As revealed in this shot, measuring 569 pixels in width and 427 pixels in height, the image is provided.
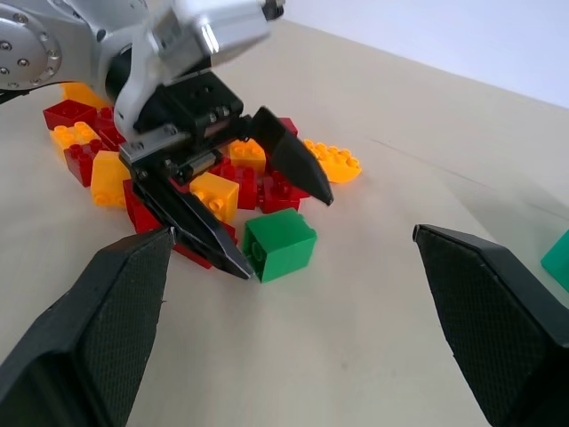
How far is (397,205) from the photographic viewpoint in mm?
299

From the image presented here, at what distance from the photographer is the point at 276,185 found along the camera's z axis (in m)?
0.276

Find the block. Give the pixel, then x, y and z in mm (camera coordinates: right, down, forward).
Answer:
(280,245), at (0, 19, 211)

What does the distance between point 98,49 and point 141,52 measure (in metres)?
0.053

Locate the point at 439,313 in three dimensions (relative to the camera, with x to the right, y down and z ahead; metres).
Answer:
(0.041, 0.026, 0.090)

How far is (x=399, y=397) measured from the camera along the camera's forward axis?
6.89 inches

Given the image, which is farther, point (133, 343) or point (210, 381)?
point (210, 381)

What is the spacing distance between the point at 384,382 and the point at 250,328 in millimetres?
76

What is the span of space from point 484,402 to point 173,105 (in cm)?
16.8

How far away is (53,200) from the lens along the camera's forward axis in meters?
0.251

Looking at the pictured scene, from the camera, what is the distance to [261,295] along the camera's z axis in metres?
0.214

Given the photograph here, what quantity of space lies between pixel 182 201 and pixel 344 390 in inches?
4.89

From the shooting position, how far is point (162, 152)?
6.86 inches

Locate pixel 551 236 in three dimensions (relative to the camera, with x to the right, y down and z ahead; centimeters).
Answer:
(22.8, 2.0, 29.2)

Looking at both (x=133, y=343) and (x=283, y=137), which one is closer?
(x=133, y=343)

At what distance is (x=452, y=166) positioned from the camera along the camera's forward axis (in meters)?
0.360

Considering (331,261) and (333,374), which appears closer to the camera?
(333,374)

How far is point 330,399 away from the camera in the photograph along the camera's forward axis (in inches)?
6.77
